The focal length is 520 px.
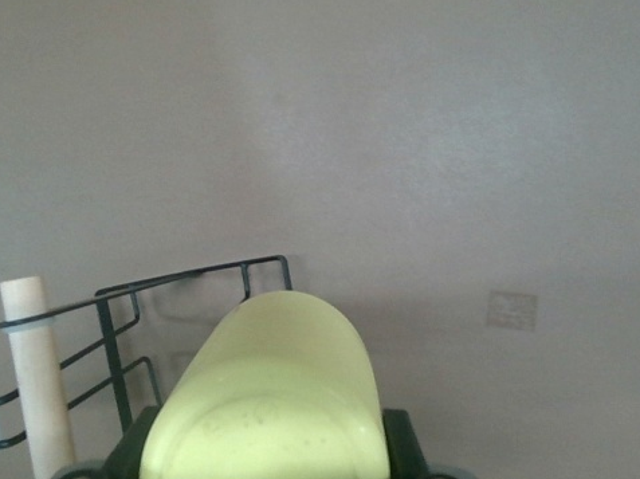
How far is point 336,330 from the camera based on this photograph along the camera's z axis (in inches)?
7.03

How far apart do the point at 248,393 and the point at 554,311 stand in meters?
0.26

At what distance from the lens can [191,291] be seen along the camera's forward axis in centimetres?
34.5

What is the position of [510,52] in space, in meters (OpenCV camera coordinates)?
(0.117, -0.115, 0.321)

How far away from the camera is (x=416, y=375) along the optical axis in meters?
0.33

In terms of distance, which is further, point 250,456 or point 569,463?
point 569,463

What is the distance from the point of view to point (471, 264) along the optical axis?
32.7 cm

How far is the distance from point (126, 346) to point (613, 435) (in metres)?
0.32

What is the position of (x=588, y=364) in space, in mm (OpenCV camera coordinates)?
(166, 77, 321)

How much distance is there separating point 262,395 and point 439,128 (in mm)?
251

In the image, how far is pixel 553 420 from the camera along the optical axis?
1.062 feet

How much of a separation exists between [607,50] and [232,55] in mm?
232

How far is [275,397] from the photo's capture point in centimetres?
11.5

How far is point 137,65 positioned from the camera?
0.34m

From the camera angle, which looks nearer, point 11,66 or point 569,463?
point 569,463

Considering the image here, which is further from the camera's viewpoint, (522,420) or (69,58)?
(69,58)

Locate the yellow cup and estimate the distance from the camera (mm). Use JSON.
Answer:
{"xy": [263, 435], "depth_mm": 112}

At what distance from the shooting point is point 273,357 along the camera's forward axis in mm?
123
